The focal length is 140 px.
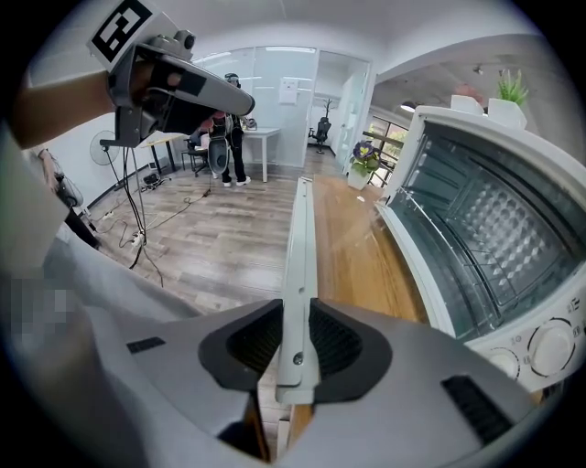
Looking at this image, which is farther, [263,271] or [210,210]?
[210,210]

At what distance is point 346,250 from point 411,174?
23.1 cm

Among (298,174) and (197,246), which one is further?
(298,174)

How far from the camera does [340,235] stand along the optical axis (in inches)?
10.31

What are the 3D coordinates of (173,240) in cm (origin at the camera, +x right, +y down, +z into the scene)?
(-122.7, 8.4, 108.7)

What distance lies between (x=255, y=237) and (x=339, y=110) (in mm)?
4279

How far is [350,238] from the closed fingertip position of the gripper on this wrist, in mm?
191

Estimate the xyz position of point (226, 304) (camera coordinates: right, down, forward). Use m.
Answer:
(-0.479, 0.486, 0.802)

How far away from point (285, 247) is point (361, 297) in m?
1.063

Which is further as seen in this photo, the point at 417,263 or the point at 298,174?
the point at 298,174

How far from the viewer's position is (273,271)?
1.037m

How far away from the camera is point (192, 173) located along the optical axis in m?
2.187

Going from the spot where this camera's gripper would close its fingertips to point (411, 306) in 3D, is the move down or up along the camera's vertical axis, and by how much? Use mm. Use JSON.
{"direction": "down", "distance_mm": 62}

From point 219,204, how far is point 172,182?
4.766 ft

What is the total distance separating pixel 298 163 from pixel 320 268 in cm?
298.8

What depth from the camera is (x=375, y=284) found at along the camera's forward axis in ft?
0.622

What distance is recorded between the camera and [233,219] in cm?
139.0

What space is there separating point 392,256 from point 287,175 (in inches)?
94.58

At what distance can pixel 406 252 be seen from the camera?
0.718 feet

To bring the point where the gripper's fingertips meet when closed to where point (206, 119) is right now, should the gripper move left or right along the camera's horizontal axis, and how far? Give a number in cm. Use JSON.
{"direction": "left", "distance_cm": 10.4}

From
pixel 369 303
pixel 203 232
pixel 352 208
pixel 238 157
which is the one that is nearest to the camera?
pixel 369 303

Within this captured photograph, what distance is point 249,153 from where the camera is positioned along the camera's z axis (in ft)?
8.109

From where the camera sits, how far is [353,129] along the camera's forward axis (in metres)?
2.272

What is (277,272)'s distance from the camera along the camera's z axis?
1.028 m

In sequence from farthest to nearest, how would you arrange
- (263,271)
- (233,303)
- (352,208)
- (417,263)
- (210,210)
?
(210,210), (263,271), (233,303), (352,208), (417,263)

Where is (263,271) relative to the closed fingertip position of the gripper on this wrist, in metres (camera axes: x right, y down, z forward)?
(-0.260, 0.251, 0.911)

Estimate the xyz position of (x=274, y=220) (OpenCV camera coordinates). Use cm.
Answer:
(-25.6, -12.5, 145.7)
